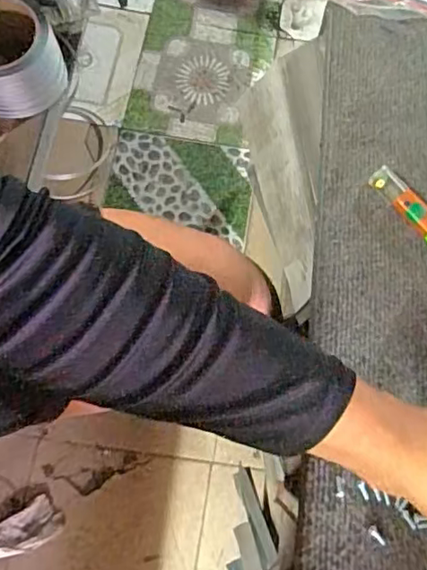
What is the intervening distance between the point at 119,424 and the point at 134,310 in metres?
1.18

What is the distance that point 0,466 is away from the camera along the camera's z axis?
4.663 feet

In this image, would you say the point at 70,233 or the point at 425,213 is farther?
the point at 425,213

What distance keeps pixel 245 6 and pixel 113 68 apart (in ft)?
1.63

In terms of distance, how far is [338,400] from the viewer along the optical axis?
31.9cm

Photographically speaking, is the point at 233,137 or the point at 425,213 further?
the point at 233,137

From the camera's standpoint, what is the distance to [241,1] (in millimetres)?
1688

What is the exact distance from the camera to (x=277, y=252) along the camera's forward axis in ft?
3.46

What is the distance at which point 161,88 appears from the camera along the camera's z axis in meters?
1.60

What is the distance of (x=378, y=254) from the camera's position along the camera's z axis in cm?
44.6

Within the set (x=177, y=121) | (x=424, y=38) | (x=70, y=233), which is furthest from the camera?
(x=177, y=121)

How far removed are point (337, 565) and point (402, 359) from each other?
14.2 centimetres

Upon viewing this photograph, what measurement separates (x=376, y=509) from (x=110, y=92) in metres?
1.43

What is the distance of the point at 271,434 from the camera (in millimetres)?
330

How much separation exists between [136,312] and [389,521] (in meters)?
0.24

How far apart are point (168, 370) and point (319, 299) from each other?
0.555ft

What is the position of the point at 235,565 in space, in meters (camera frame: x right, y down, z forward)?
(0.052, 0.527, 1.231)

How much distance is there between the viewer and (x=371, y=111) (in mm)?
468

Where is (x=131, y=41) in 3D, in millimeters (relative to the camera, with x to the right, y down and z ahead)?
(-260, -771, 1650)

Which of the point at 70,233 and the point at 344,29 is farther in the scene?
the point at 344,29

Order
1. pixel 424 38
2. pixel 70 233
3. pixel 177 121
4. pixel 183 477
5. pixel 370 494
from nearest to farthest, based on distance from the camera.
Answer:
pixel 70 233 → pixel 370 494 → pixel 424 38 → pixel 183 477 → pixel 177 121

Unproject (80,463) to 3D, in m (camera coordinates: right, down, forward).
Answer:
(-0.301, 0.391, 1.435)

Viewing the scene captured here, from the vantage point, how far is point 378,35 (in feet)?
1.56
